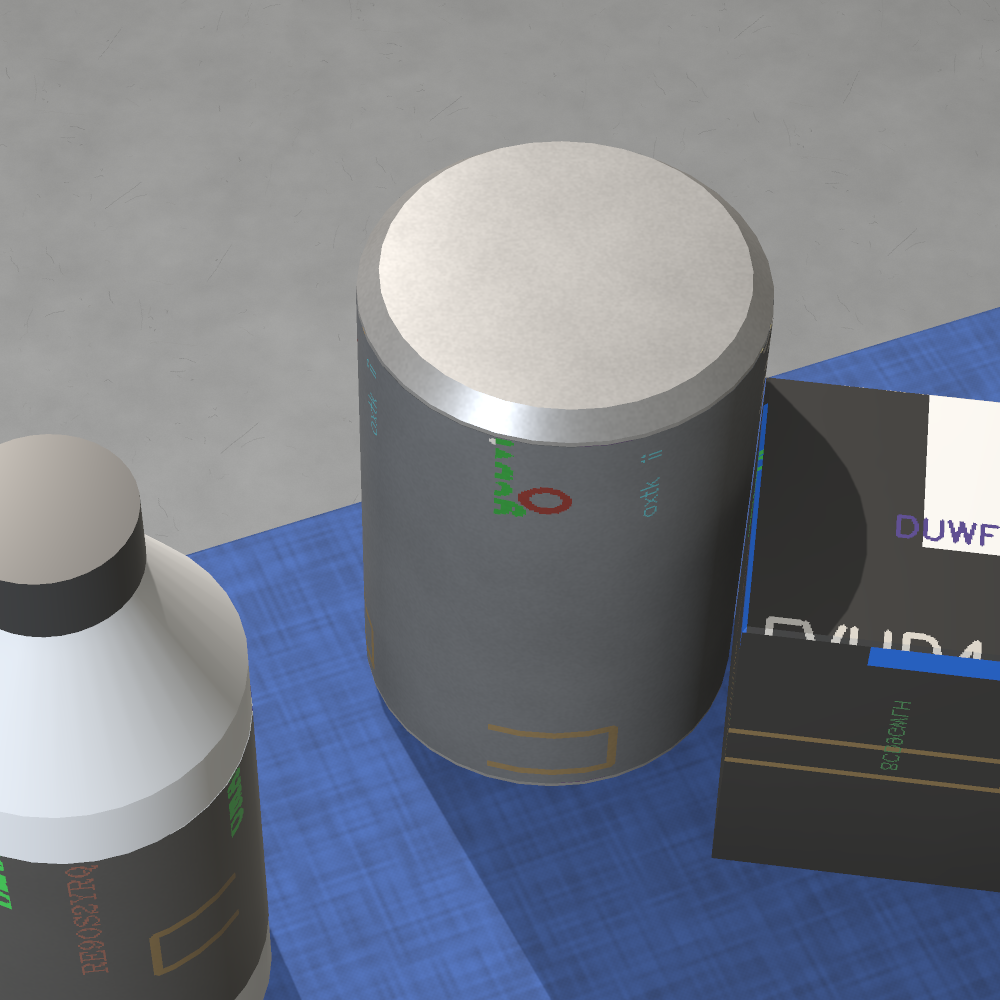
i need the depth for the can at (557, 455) about 49.4 cm
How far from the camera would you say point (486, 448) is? about 49.6 cm
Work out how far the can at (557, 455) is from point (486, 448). about 1.2 cm
